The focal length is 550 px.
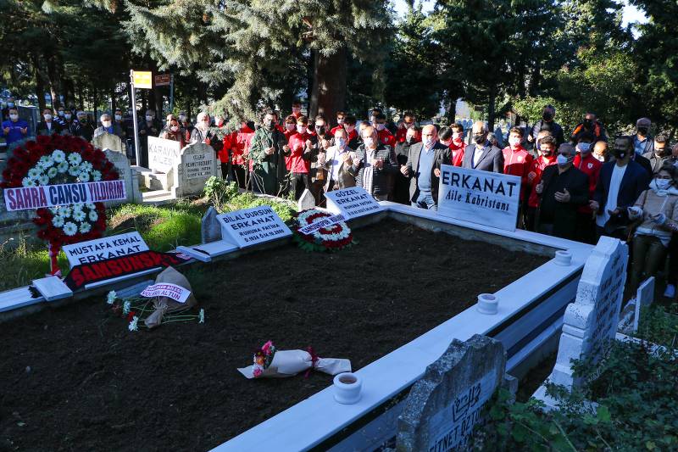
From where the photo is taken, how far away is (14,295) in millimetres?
4402

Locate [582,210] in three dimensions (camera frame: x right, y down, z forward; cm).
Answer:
(312, -20, 698)

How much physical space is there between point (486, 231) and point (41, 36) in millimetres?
22815

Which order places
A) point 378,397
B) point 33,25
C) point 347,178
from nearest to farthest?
1. point 378,397
2. point 347,178
3. point 33,25

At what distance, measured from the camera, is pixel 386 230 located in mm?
7152

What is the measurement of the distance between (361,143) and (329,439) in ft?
21.7

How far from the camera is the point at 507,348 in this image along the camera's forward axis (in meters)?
4.25

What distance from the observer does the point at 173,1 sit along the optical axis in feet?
49.5

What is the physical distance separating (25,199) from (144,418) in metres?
2.93

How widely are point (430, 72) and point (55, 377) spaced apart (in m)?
18.7

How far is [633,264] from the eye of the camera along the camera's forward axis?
255 inches

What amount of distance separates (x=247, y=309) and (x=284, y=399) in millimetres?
1395

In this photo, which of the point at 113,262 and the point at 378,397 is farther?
the point at 113,262

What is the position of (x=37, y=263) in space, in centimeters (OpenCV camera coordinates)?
(-371, 46, 671)

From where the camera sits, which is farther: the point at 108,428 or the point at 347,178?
the point at 347,178

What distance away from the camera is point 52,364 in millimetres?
3689

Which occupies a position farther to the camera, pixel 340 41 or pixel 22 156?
pixel 340 41

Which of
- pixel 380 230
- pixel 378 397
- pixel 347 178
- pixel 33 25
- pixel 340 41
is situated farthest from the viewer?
pixel 33 25

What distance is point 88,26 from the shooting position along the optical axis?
788 inches

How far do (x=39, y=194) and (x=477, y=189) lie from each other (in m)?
4.78

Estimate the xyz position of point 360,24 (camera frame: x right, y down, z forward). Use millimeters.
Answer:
(470, -4391, 11875)

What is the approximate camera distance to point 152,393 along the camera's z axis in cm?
336

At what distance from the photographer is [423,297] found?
494 cm
